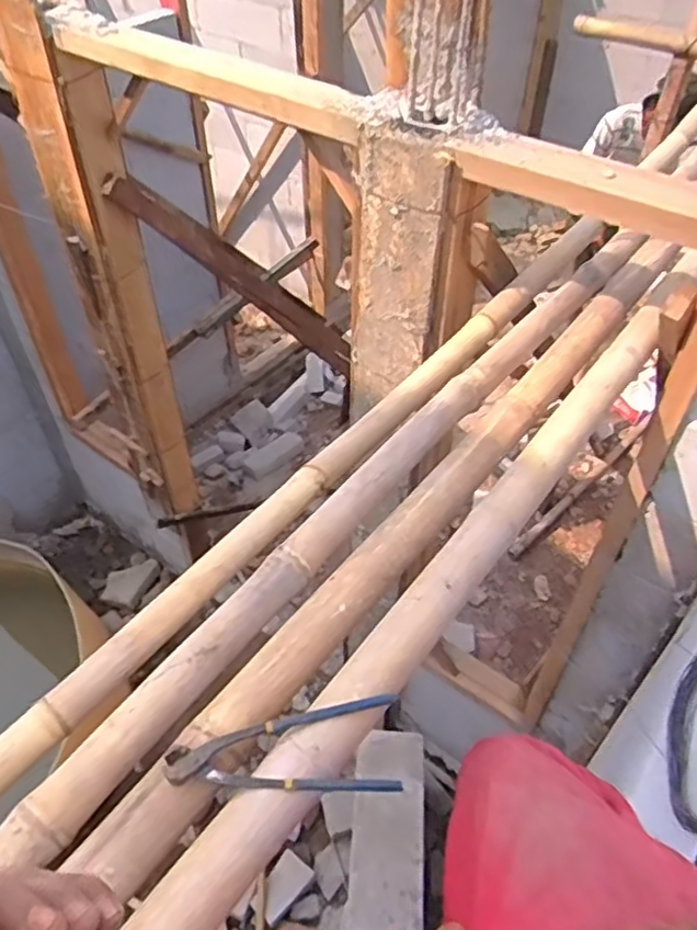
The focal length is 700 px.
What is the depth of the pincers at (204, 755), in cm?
65.3
